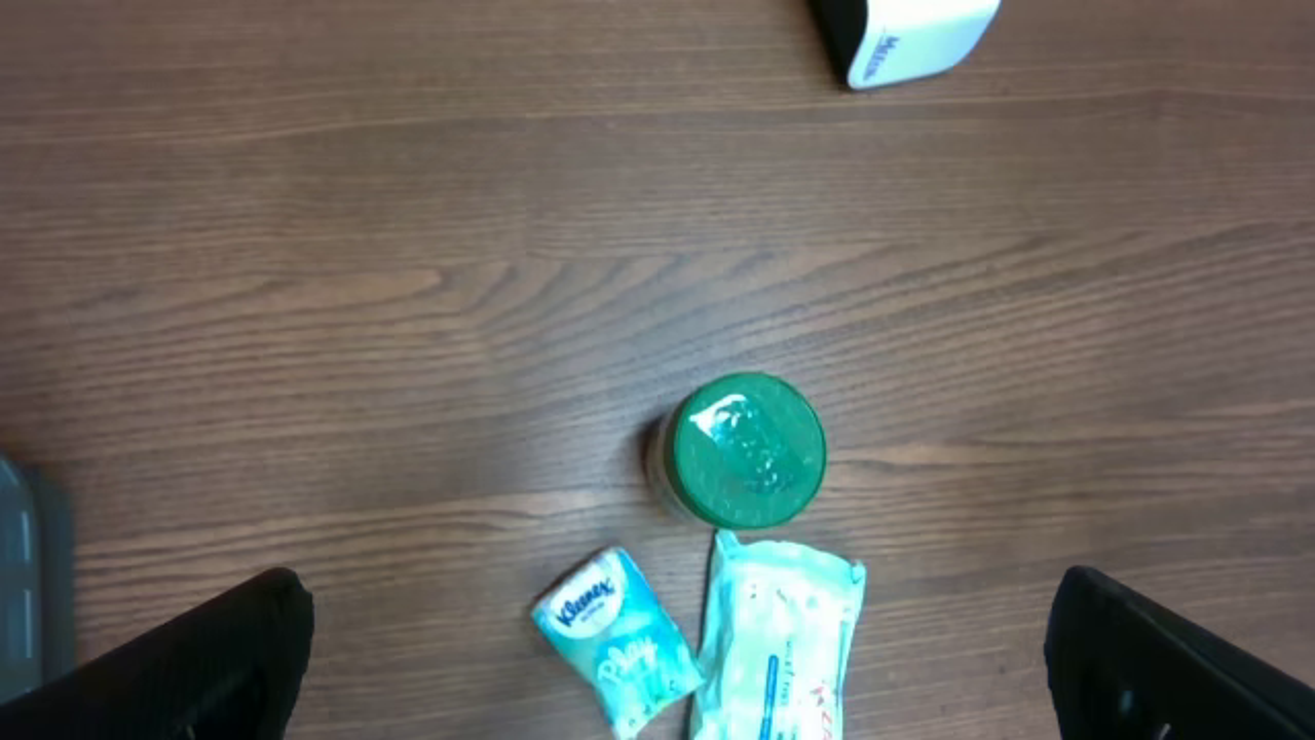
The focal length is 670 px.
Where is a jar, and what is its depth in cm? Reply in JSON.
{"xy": [736, 449], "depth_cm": 27.0}
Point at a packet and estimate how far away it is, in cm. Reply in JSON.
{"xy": [783, 586], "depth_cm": 32.5}
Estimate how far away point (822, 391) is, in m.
0.374
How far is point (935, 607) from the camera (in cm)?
35.9
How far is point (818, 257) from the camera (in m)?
0.389
